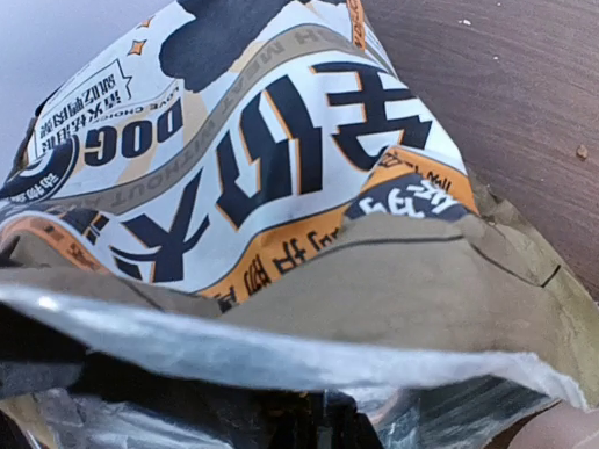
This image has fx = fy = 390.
The camera is separated from the point at [564, 34] by 27.0 cm.
Seen from the camera, the point at [207, 44] lies at a depth of 19.1 cm.
The distance from the camera to the point at [589, 202] is 21.1 cm.
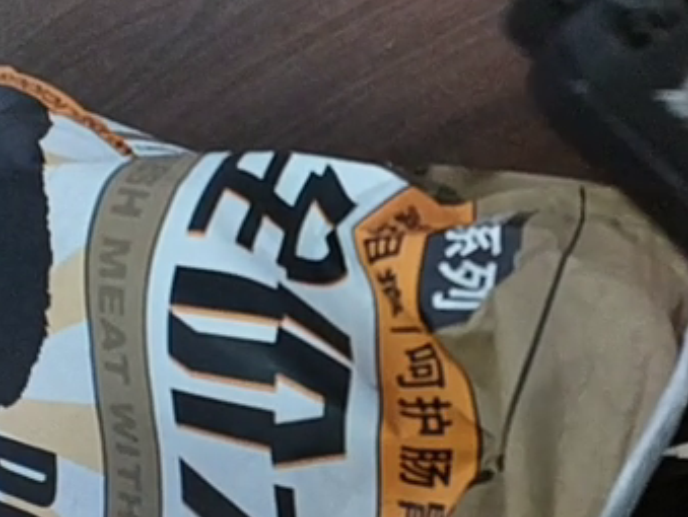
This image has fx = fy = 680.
The camera is separated from the point at [21, 181] by 16.2 cm.
Seen from the camera, the point at [540, 422] lies at a depth of 9.9 cm.
The distance from the camera to the point at [228, 301] is 13.7 cm.
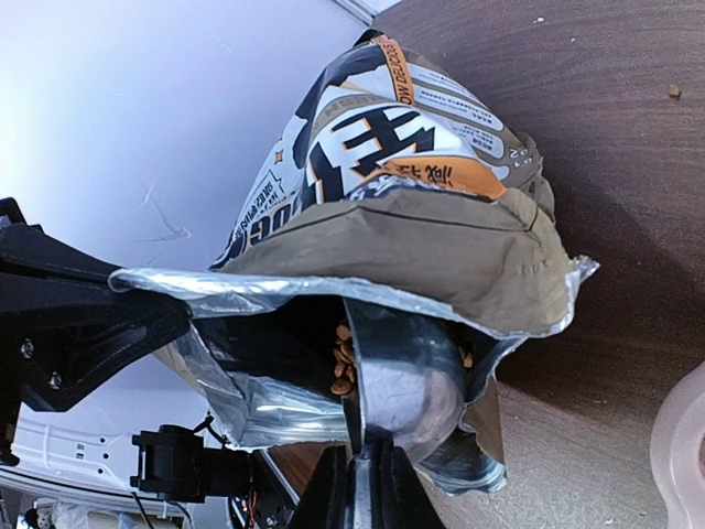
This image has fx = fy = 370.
The camera is separated from the point at [375, 463] by 8.2 cm.
Seen from the camera, the point at [301, 79] lies at a depth of 58.8 cm.
The distance from the camera to the point at [419, 436] is 9.2 cm.
